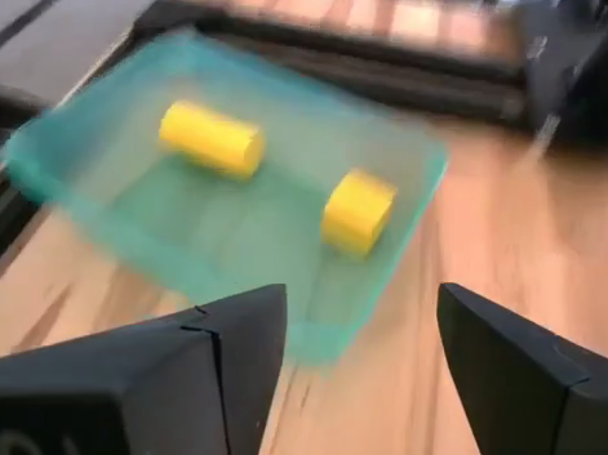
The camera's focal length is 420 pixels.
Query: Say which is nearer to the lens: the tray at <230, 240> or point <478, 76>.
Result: The tray at <230, 240>.
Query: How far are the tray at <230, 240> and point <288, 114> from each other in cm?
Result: ~8.1 centimetres.
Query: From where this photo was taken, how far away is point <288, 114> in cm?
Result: ~24.6 centimetres.
